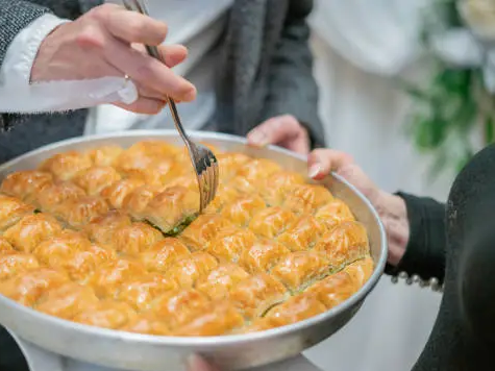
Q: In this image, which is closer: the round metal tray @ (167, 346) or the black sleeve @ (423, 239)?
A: round metal tray
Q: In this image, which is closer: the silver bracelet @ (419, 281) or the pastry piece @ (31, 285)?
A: pastry piece
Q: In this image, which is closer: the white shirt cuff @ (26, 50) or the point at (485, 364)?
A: point at (485, 364)
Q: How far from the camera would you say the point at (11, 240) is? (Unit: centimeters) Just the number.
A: 93.8
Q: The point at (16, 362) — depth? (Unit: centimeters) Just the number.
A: 125.0
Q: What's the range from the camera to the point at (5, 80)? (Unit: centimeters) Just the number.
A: 94.3
